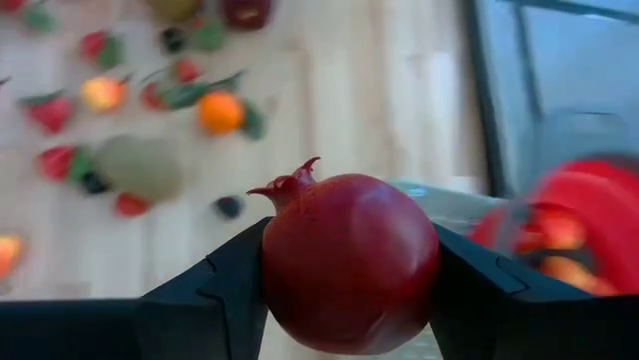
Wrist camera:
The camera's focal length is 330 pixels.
To set a cup at the far left of the pair in the image, next to which object should it go, the red pomegranate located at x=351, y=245 or the dark red fruit located at x=56, y=158?
The dark red fruit.

If an outpainting tool extended the scene outward past the red pomegranate, away from the round yellow-orange fruit located at x=221, y=109, which border would grow, left or right?
Right.

From the viewpoint of someone facing the lens, which side is the round yellow-orange fruit located at x=221, y=109 on when compared to the dark red fruit located at x=56, y=158, left or right?
Left.

Sweeping a ruler's edge top-to-bottom across the picture, which object does it meet first, the dark red fruit located at x=56, y=158 or the red pomegranate?
The dark red fruit.

